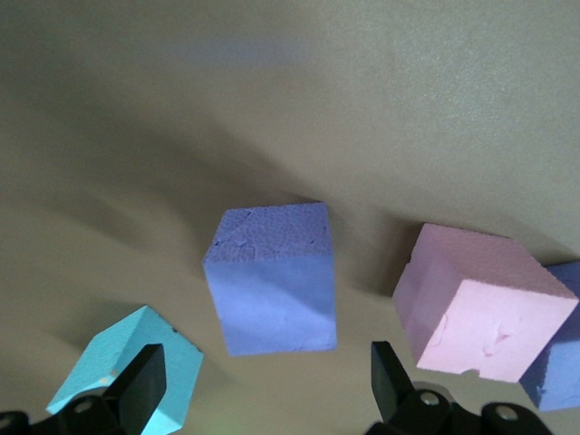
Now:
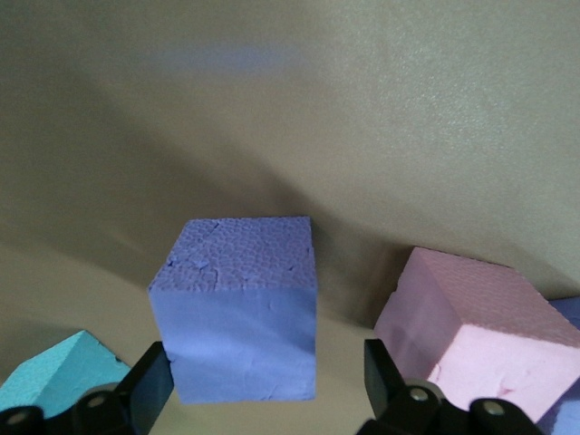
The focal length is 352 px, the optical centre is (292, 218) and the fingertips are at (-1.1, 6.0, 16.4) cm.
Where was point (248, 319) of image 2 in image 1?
[280, 283]
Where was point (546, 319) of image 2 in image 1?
[536, 276]
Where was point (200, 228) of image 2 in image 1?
[236, 216]
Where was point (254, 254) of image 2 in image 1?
[282, 233]
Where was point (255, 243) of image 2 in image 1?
[282, 225]
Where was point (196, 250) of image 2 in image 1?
[235, 232]
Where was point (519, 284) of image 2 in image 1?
[516, 250]
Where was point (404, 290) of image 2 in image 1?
[416, 259]
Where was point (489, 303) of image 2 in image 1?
[487, 264]
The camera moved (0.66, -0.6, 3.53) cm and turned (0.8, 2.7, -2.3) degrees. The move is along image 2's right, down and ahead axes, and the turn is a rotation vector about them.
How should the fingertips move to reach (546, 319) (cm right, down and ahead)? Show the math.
Match in image 1: (536, 276)
Lens distortion: small
Without the rotation = (536, 276) rotated by (-0.8, -2.7, 2.3) degrees = (510, 288)
Shift in x = 510 - 546 = -36 px
Pixels from centre = 510 - 292 = 218 px
Depth = (focal length × move right - pixels from centre × move ahead) / shift = (352 × 0.66 - 218 × 3.53) / (-36) = (232.32 - 769.54) / (-36) = -537.22 / (-36) = 14.9 cm
Right of the camera ≈ 10.9 cm
Down from the camera ≈ 4.3 cm
Offset = (right, down, depth) - fingertips = (10.9, 4.3, 14.9) - (-1.1, 6.0, 16.4) = (12.0, -1.7, -1.5) cm
Is that point where the fingertips would close? no
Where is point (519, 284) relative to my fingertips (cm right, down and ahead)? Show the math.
Match in image 1: (516, 250)
Lens distortion: small
Without the rotation = (516, 250) rotated by (-0.8, -2.7, 2.3) degrees = (492, 262)
Shift in x = 492 - 519 = -27 px
Pixels from centre = 492 - 292 = 200 px
Depth = (focal length × move right - pixels from centre × move ahead) / shift = (352 × 0.66 - 200 × 3.53) / (-27) = (232.32 - 706) / (-27) = -473.68 / (-27) = 17.5 cm
Right of the camera = (x - centre x) × depth / focal length = (519 - 292) × 17.5 / 352 = 11.3 cm
Down from the camera = (y - centre y) × depth / focal length = (284 - 218) × 17.5 / 352 = 3.3 cm
Offset = (right, down, depth) - fingertips = (11.3, 3.3, 17.5) - (-1.1, 6.0, 16.4) = (12.4, -2.7, 1.1) cm
Is that point where the fingertips would close? no
